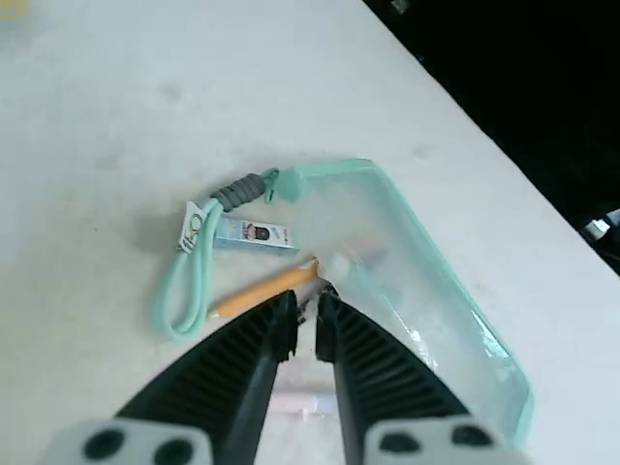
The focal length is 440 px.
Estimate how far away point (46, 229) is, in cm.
24.6
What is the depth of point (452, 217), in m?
0.399
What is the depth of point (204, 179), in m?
0.301
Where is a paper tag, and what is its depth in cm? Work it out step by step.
Pixel: (195, 215)
Opposite edges: (187, 252), (197, 205)
Apparent size = sqrt((197 - 187)**2 + (252 - 205)**2) = 48 px
Physical size ~ 3.0 cm
Depth = focal length * physical size / apparent size = 440 * 3.0 / 48 = 27.5 cm
